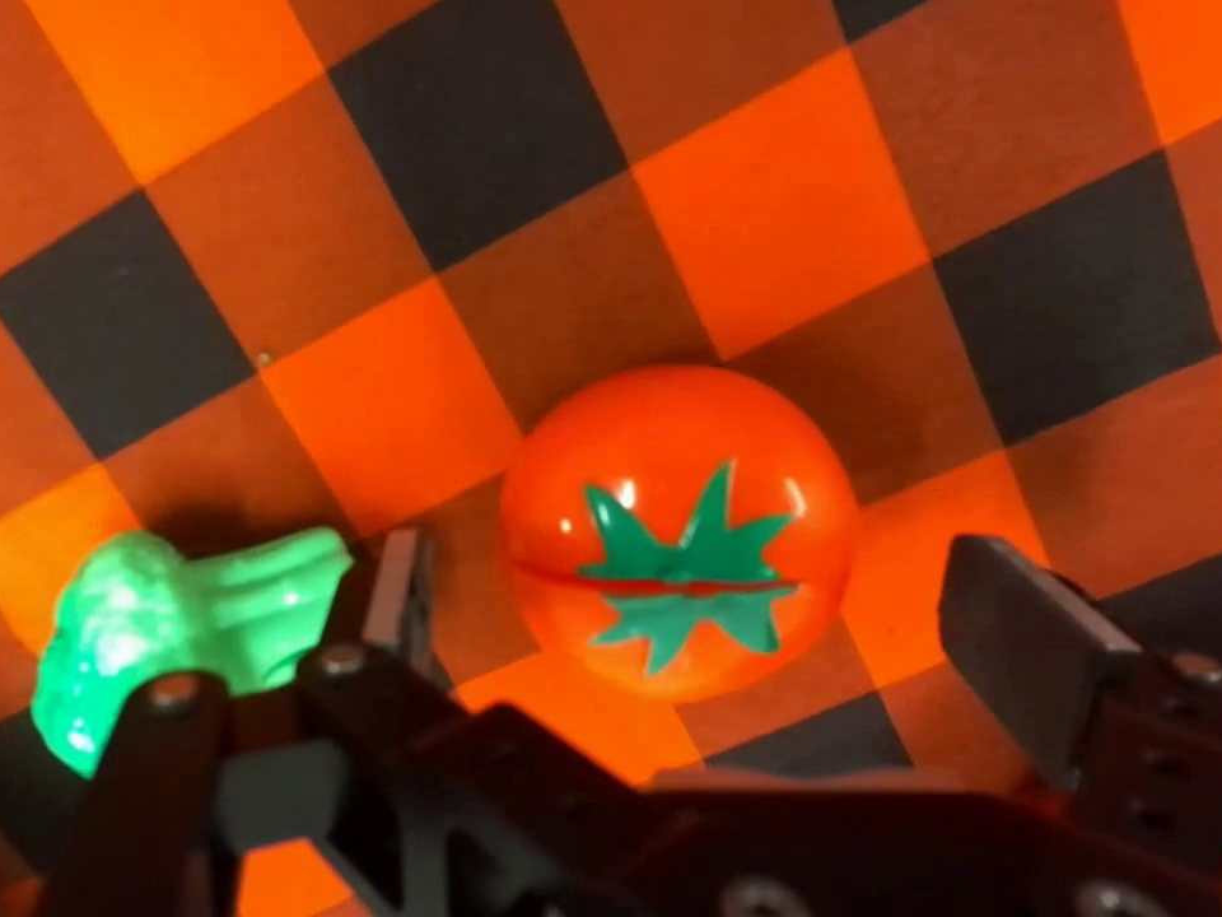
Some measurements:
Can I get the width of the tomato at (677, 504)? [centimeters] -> Just about 5.6cm.
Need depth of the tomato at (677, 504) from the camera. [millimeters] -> Roughly 141mm.
